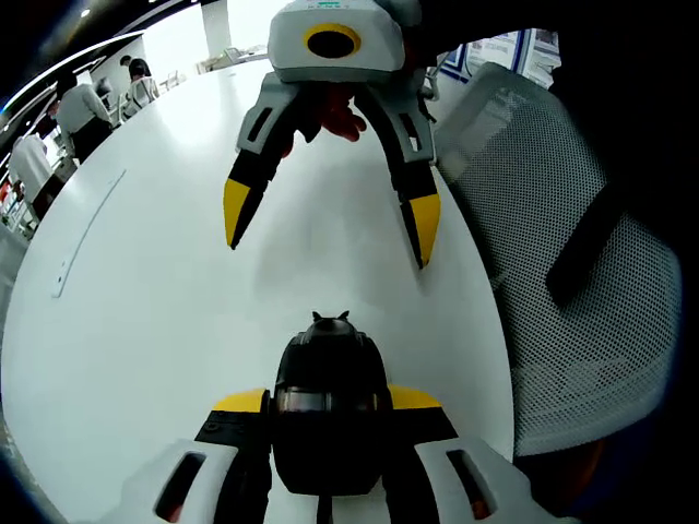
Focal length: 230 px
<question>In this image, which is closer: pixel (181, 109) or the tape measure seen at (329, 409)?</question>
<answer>the tape measure seen at (329, 409)</answer>
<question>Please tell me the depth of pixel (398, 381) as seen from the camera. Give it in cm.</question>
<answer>approximately 14.9 cm</answer>
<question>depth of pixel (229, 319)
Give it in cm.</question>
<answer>approximately 17.0 cm</answer>
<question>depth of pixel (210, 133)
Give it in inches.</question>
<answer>approximately 13.4 in</answer>
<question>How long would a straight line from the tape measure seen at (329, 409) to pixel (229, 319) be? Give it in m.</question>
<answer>approximately 0.134 m</answer>
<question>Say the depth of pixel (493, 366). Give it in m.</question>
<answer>approximately 0.149 m</answer>
